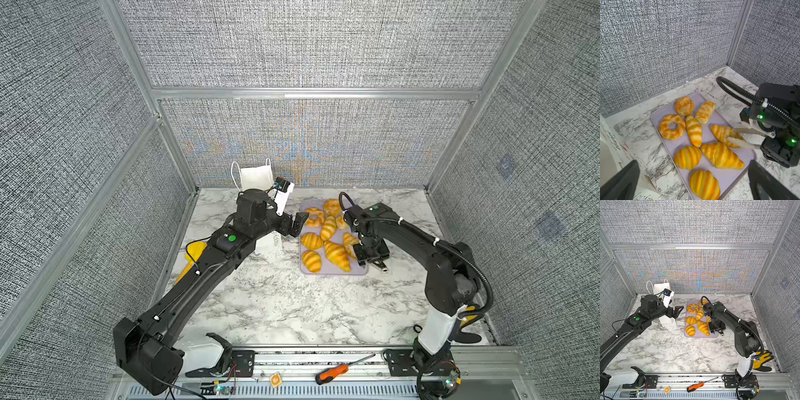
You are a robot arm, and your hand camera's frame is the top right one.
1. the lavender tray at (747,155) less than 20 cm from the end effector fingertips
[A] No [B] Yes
A
